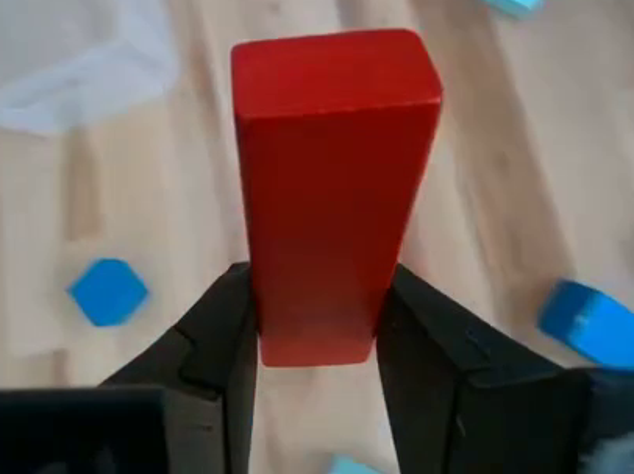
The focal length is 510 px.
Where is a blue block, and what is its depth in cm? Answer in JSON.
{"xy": [587, 320], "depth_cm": 24.1}
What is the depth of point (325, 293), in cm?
9.0
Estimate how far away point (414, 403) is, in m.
0.07
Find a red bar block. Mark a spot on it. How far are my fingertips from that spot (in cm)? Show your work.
Where the fingertips would meet: pixel (312, 282), depth ≈ 10.9 cm
Red bar block: pixel (334, 92), depth ≈ 6.0 cm
Forward = object depth - fingertip depth = 6.0 - 10.9 = -4.9 cm
Right of the fingertips ≈ -0.2 cm
Down from the fingertips ≈ -3.1 cm
Distance = √(forward² + right² + down²) = √((-4.9)² + (-0.2)² + (-3.1)²) = 5.8 cm
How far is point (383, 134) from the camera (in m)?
0.06
